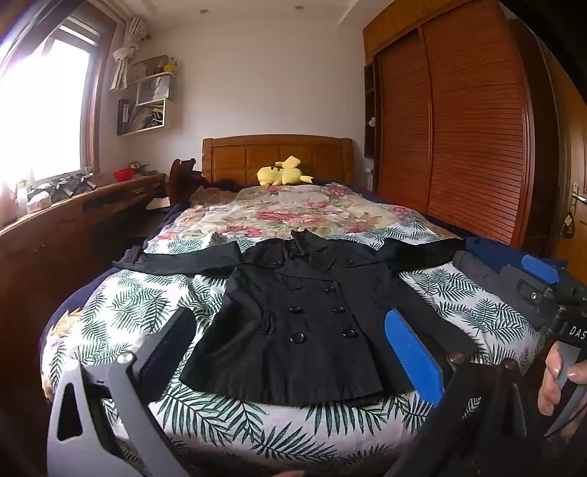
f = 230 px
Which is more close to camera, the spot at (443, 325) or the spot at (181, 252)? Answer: The spot at (443, 325) is in front.
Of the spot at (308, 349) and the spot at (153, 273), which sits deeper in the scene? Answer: The spot at (153, 273) is further.
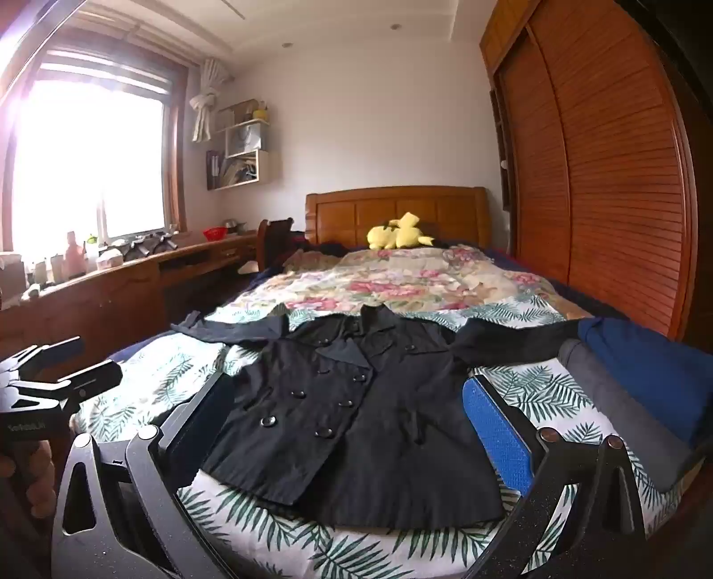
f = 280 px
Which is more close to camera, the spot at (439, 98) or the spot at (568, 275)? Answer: The spot at (568, 275) is in front.
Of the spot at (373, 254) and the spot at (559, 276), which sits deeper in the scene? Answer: The spot at (373, 254) is further.
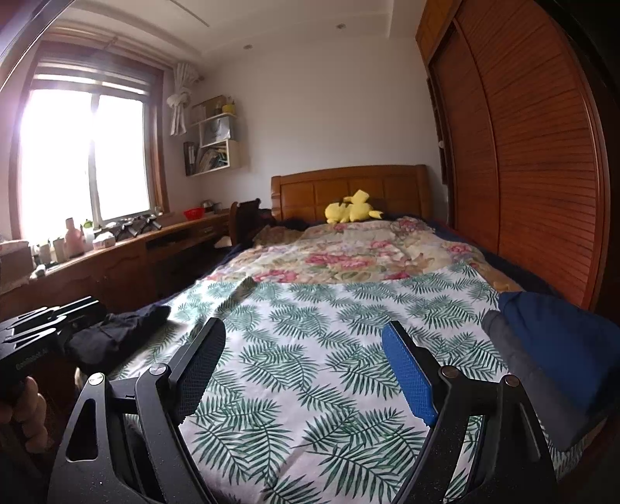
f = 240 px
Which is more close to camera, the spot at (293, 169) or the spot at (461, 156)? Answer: The spot at (461, 156) is in front.
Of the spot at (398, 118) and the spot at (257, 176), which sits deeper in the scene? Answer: The spot at (257, 176) is further.
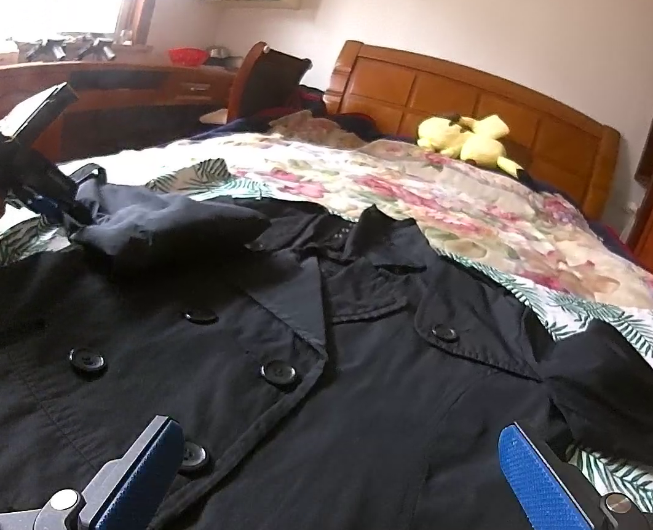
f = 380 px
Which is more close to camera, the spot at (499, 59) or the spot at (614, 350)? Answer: The spot at (614, 350) is in front.
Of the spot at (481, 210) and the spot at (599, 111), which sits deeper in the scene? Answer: The spot at (599, 111) is further.
